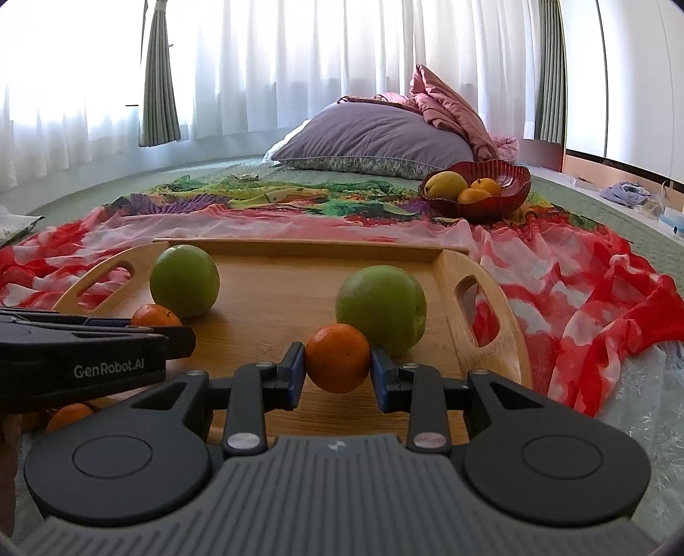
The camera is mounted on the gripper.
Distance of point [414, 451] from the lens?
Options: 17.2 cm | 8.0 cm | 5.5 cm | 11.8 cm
5.5 cm
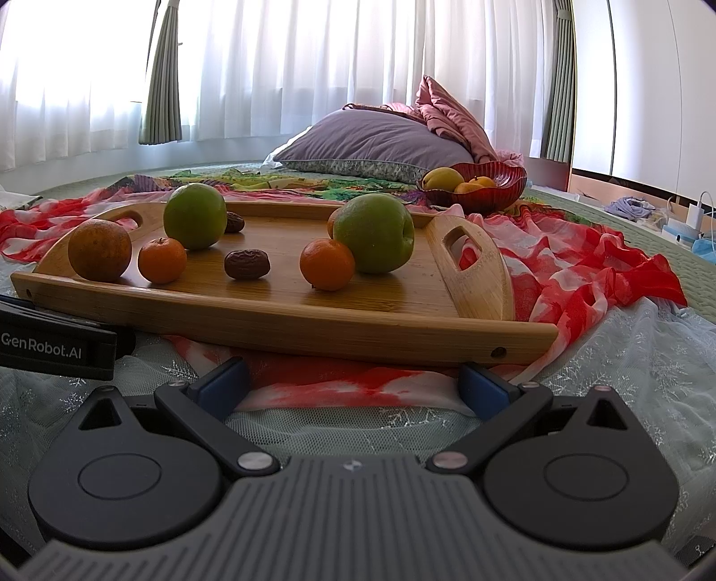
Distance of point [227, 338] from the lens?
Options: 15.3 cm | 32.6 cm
15.3 cm
